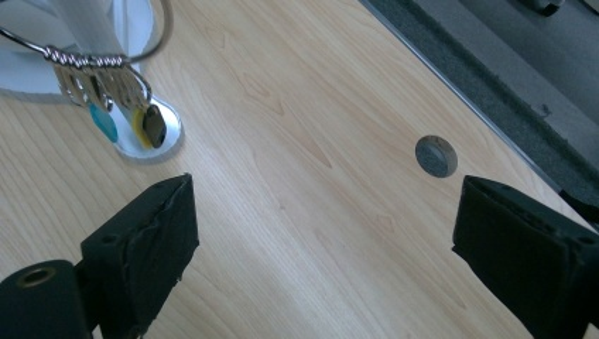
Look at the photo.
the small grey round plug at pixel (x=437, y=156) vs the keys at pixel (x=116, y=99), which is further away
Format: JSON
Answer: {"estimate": "small grey round plug"}
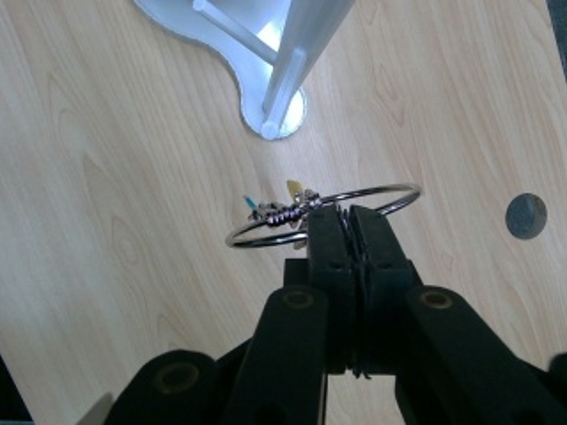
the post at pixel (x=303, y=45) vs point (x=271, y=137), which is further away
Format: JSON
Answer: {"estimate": "point (x=271, y=137)"}
